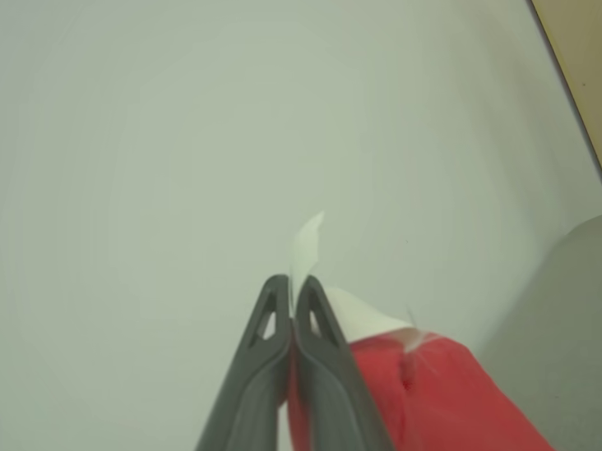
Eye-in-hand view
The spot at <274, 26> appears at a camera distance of 25 inches.
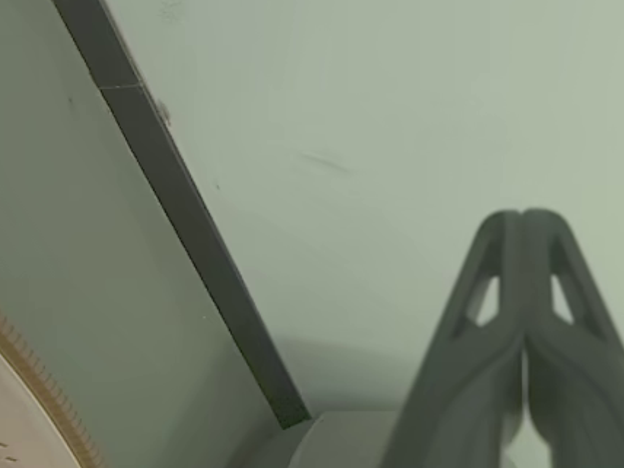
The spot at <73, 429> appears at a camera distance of 19 inches.
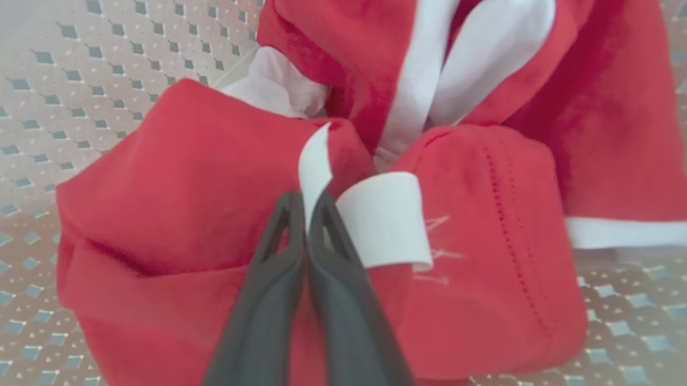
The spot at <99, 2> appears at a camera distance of 5 inches.
